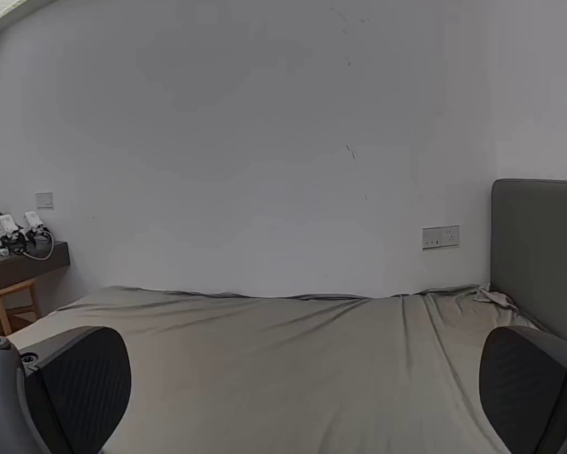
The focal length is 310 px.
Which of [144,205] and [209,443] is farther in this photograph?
[144,205]

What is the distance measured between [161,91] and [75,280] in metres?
1.220

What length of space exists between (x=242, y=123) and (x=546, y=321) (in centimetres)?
142.6

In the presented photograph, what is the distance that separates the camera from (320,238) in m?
1.372

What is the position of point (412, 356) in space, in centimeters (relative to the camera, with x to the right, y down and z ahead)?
(38.6, 40.8, 86.7)

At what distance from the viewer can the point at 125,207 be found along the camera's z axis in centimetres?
149.3

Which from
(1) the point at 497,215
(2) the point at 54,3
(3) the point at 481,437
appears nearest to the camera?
(3) the point at 481,437

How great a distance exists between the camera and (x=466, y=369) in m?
0.742

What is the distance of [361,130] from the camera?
126.2 centimetres

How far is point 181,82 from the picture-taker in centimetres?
133.7

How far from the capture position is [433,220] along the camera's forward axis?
1.283m

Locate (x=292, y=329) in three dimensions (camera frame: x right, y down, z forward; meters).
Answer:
(0.031, 0.381, 1.132)

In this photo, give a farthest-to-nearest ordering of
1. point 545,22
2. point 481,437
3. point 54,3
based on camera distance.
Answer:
point 54,3, point 545,22, point 481,437

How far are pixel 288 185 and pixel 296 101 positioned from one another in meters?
0.369

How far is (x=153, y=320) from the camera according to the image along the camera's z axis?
3.957ft

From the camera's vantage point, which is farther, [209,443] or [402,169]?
[402,169]

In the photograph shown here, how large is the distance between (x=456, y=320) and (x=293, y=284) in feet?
2.346

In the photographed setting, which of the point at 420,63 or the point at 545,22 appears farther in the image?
the point at 420,63

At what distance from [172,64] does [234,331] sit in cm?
123.5

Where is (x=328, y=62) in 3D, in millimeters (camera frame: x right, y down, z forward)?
(191, -715, 1228)

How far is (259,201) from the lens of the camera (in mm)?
1381

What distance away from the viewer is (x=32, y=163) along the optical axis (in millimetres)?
1563

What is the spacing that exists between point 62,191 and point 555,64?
2399mm
